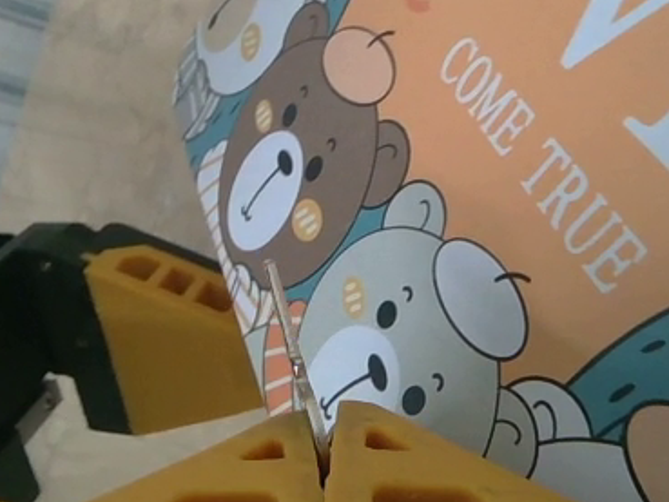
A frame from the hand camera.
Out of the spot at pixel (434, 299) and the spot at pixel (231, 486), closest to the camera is the spot at pixel (231, 486).
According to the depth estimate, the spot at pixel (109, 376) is 20.2 cm from the camera.
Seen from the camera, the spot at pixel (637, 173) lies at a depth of 7.7 cm.
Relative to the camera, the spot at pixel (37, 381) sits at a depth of 20.1 cm.
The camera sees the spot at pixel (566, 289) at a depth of 8.2 cm.
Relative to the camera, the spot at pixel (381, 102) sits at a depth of 11.2 cm.
